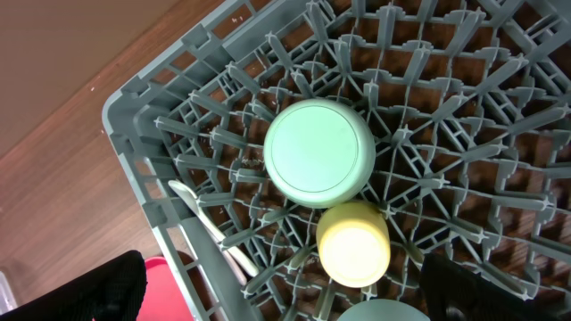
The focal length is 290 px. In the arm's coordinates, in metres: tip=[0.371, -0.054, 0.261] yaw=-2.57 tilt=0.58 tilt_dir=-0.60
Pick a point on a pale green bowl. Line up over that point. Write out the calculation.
Pale green bowl: at (319, 142)
Where the gripper would land: (330, 218)
Error right in the image ≈ -0.009 m
Error up in the image ≈ 0.069 m
Image right, in the arm's axes = (cos(yaw), sin(yaw)) = (cos(-2.57), sin(-2.57)) = (-0.841, -0.541)
Image up, in the arm's axes = (-sin(yaw), cos(yaw)) = (0.541, -0.841)
Move = error right * image right + error up * image up = -0.009 * (-0.841, -0.541) + 0.069 * (0.541, -0.841) = (0.045, -0.053) m
Target = tip + move = (0.371, -0.054) + (0.045, -0.053) = (0.416, -0.107) m
Length of the move = sqrt(0.045^2 + (-0.053)^2) = 0.070 m
Lined up already (within 0.02 m)? 0.070 >= 0.02, so no
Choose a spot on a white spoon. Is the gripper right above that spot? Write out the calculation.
White spoon: at (183, 191)
Where the gripper would land: (330, 218)
Error right in the image ≈ -0.184 m
Error up in the image ≈ 0.023 m
Image right, in the arm's axes = (cos(yaw), sin(yaw)) = (cos(-2.57), sin(-2.57)) = (-0.841, -0.541)
Image up, in the arm's axes = (-sin(yaw), cos(yaw)) = (0.541, -0.841)
Move = error right * image right + error up * image up = -0.184 * (-0.841, -0.541) + 0.023 * (0.541, -0.841) = (0.167, 0.080) m
Target = tip + move = (0.371, -0.054) + (0.167, 0.080) = (0.538, 0.026) m
Length of the move = sqrt(0.167^2 + 0.080^2) = 0.185 m
Lined up (within 0.02 m)? 0.185 >= 0.02, so no
